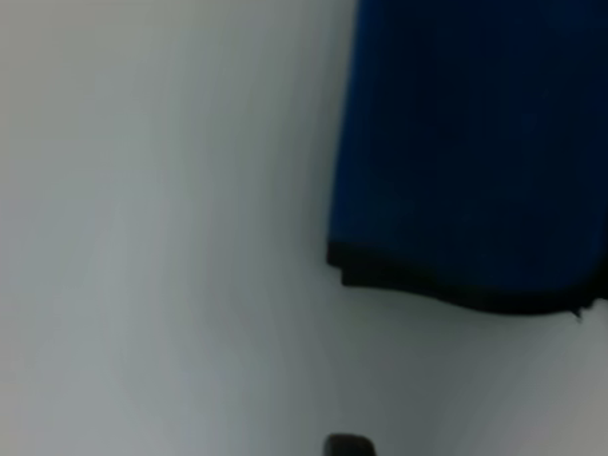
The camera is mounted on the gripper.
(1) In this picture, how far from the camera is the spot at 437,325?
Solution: Roughly 27.4 centimeters.
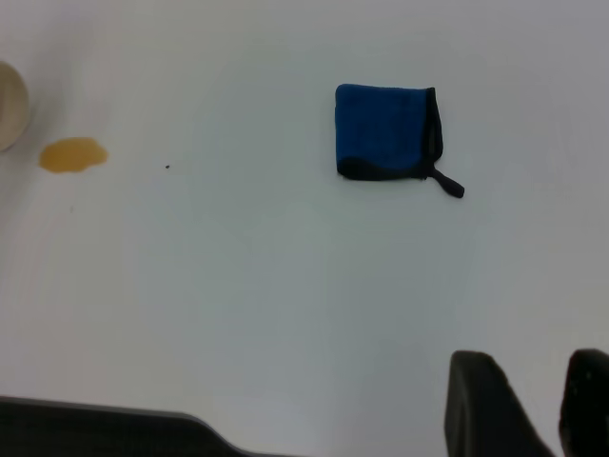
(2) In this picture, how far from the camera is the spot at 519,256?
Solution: Roughly 54.0 centimeters.
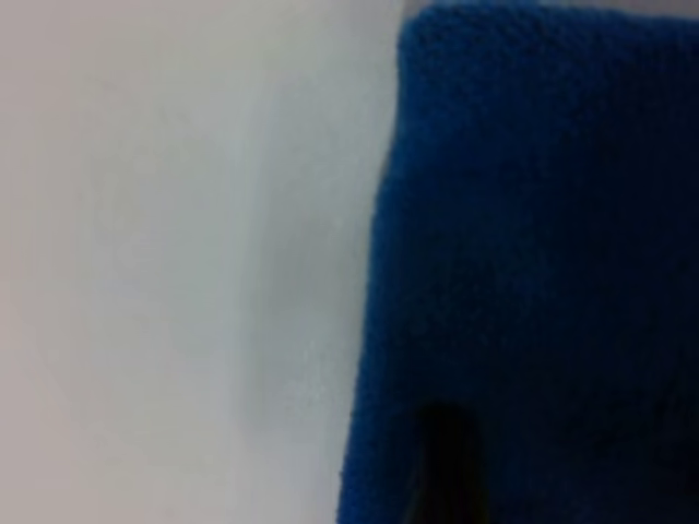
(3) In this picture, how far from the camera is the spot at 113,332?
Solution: Roughly 12.8 centimeters.
